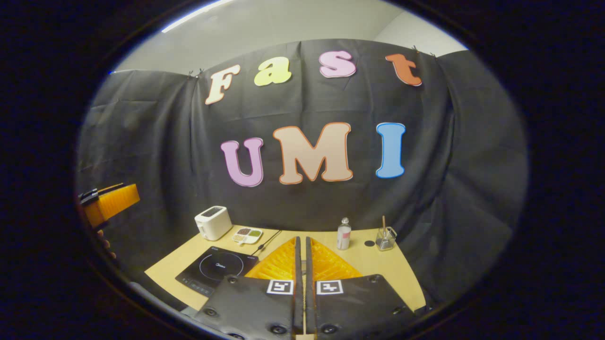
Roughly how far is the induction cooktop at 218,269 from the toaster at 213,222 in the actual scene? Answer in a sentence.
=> The toaster at 213,222 lies at a distance from the induction cooktop at 218,269 of about 0.335 meters.
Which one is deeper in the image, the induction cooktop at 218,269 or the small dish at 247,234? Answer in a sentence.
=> Between the small dish at 247,234 and the induction cooktop at 218,269, the greater distance from the camera belongs to the small dish.
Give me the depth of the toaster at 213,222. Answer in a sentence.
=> The toaster at 213,222 is at a depth of 0.682 meters.
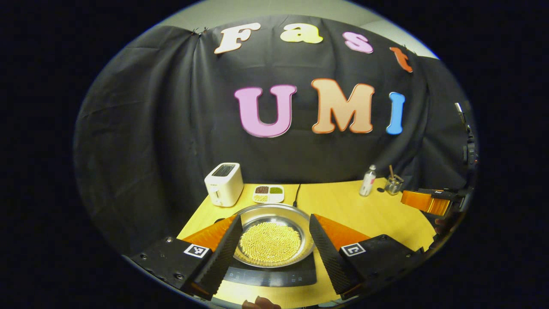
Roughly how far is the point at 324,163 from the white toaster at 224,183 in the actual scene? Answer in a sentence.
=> The white toaster at 224,183 lies at a distance from the point at 324,163 of about 0.506 meters.
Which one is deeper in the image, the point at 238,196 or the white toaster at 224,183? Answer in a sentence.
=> Between the white toaster at 224,183 and the point at 238,196, the greater distance from the camera belongs to the point at 238,196.
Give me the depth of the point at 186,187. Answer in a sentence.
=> The point at 186,187 is at a depth of 0.683 meters.
